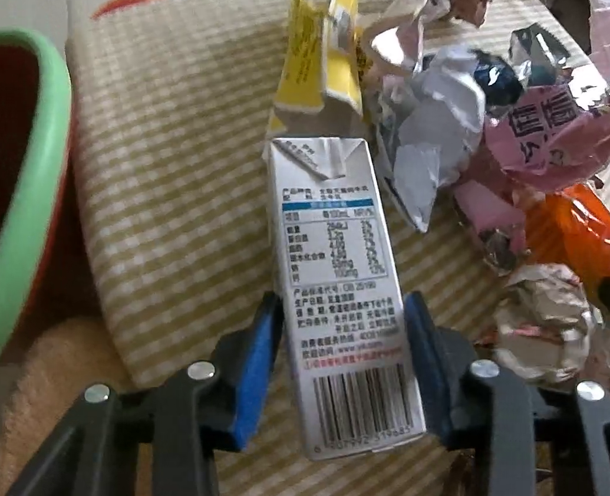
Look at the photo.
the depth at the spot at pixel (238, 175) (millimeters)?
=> approx. 187 millimeters
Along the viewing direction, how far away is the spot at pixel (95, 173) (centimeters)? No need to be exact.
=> approx. 17 centimeters
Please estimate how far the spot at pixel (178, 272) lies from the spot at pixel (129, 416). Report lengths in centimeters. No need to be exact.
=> approx. 10 centimeters
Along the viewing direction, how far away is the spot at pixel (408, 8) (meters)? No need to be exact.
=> approx. 0.16 meters
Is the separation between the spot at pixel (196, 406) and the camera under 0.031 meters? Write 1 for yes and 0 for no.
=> 0
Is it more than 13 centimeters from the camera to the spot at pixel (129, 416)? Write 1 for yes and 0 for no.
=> 0
